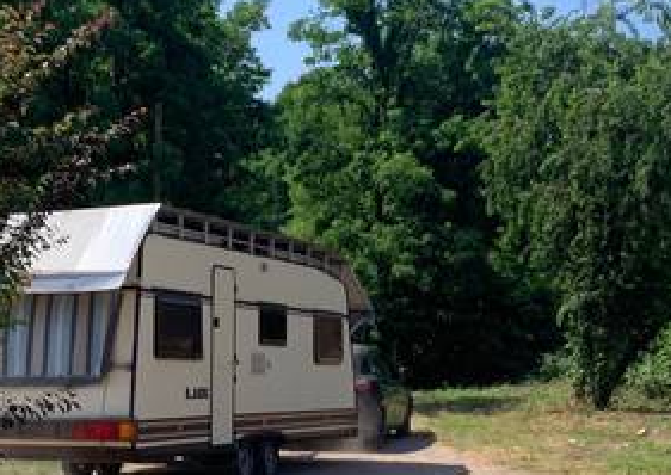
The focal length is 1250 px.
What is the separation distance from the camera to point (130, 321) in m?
12.0

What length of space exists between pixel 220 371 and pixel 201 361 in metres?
0.48

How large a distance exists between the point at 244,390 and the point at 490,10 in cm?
2454

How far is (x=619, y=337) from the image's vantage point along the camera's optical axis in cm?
2712

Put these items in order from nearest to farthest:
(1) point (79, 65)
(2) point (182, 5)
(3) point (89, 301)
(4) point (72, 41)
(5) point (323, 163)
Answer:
(4) point (72, 41) < (3) point (89, 301) < (1) point (79, 65) < (2) point (182, 5) < (5) point (323, 163)

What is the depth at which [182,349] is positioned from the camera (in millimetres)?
12850

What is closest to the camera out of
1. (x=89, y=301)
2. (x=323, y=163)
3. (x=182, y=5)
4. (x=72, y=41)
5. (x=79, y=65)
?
(x=72, y=41)

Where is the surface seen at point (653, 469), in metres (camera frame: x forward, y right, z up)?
(16.17, 4.02, -2.95)

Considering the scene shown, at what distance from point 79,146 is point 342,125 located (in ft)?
106

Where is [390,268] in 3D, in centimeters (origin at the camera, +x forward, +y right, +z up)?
(3648, 158, -91)

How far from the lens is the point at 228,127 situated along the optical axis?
31.4m

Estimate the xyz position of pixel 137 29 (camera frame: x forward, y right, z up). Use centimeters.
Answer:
(2887, -461, 483)

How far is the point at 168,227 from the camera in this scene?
12.8m

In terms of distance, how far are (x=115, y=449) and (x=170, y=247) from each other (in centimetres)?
223

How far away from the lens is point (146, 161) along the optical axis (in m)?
27.5

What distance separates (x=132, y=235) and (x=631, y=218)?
51.7 ft

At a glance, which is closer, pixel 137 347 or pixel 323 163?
pixel 137 347

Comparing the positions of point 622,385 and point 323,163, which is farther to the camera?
point 323,163

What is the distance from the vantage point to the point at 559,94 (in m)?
27.2

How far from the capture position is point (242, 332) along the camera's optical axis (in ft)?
46.9

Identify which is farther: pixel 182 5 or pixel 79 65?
pixel 182 5

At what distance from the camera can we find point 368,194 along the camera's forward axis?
124 feet

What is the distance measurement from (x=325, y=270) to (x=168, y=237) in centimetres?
461
